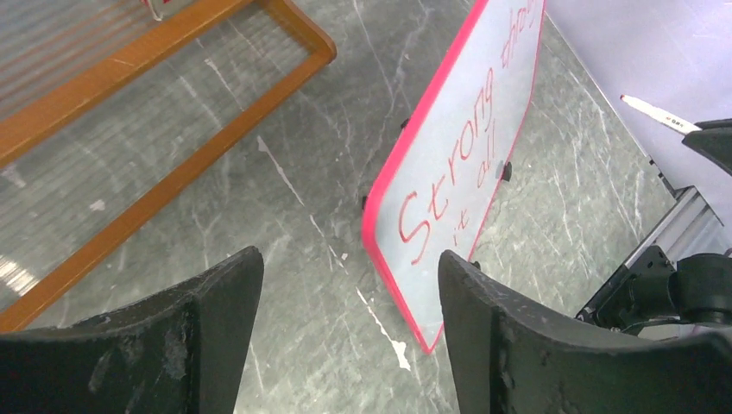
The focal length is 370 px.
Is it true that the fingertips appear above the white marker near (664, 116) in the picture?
No

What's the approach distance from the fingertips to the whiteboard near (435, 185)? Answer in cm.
9.7 centimetres

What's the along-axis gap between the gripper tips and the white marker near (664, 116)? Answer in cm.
18.6 centimetres

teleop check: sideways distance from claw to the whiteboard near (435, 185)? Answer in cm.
Right 5.4 centimetres

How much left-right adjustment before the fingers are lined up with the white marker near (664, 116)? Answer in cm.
Right 26.4 centimetres

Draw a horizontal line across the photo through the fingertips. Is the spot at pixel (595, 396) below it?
Yes

